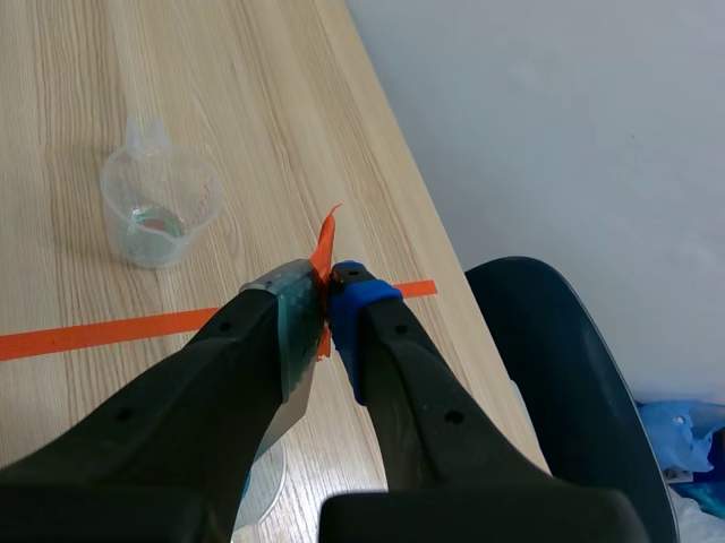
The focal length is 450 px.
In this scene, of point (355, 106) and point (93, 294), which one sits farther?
point (355, 106)

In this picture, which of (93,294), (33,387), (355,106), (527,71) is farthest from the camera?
(527,71)

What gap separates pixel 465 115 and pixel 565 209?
363 millimetres

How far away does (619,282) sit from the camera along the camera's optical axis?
1265 mm

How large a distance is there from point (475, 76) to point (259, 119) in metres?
0.535

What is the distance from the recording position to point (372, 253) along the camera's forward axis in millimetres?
564

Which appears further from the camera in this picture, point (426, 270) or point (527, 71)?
point (527, 71)

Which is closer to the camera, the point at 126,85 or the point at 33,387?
the point at 33,387

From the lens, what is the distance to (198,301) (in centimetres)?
42.5

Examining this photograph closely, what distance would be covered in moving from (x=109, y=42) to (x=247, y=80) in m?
0.162

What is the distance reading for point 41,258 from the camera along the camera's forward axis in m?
0.373

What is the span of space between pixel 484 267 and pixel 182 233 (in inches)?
16.36

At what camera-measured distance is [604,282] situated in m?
1.279

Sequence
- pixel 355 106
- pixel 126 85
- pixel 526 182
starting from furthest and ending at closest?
pixel 526 182
pixel 355 106
pixel 126 85

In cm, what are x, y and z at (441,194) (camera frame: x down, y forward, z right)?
(-19.8, 116.9, 18.9)

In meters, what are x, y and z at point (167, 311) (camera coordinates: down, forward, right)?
(0.039, 0.406, -0.186)

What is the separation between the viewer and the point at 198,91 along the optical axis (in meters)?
0.541

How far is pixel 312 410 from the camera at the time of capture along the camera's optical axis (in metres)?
0.433

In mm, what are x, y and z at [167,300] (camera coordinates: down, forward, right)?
(29, 411, -188)

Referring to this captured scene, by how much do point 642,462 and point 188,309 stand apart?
56.3 cm

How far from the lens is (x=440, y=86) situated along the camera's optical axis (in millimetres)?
942

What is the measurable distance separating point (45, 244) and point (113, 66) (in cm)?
23.9

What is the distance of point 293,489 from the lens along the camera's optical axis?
393 millimetres
